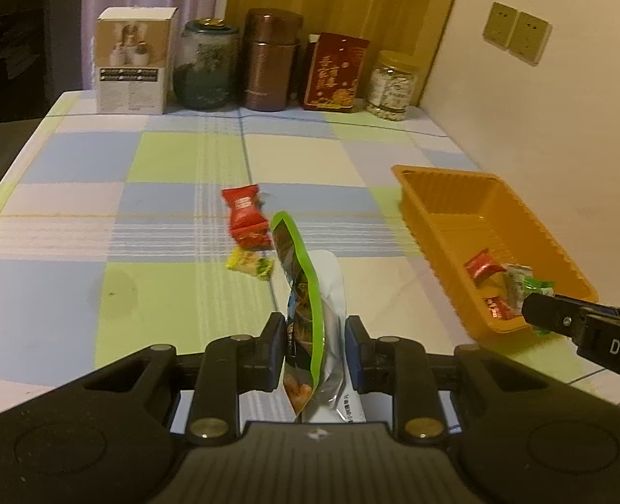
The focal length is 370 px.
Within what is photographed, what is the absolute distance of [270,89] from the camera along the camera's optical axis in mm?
655

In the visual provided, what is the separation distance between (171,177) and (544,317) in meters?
0.468

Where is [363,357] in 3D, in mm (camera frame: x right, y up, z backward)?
(15, -30, -102)

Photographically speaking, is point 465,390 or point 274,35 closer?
point 465,390

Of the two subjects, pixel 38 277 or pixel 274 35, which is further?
pixel 274 35

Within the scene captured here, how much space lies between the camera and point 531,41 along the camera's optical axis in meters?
0.496

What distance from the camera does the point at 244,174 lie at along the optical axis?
1.711 ft

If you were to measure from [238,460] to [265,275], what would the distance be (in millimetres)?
339

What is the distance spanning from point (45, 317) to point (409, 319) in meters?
0.376

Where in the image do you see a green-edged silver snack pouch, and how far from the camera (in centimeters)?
(310,311), 13.2 centimeters

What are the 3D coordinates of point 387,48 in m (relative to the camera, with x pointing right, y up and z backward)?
(0.177, 0.466, -0.741)

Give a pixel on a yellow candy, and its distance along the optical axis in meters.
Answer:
(251, 264), 0.387 meters

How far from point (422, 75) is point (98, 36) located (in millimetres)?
731

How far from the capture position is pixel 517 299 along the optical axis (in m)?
0.400

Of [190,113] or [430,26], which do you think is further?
[430,26]

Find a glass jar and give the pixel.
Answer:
(206, 65)

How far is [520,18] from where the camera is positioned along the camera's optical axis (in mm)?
503

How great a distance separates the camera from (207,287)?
364 millimetres

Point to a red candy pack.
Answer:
(246,217)

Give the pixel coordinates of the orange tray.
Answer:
[430,198]

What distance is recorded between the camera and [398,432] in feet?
0.202

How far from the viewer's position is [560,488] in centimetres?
3.9

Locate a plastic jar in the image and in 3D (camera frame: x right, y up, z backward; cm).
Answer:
(393, 87), at (17.8, 34.8, -70.9)
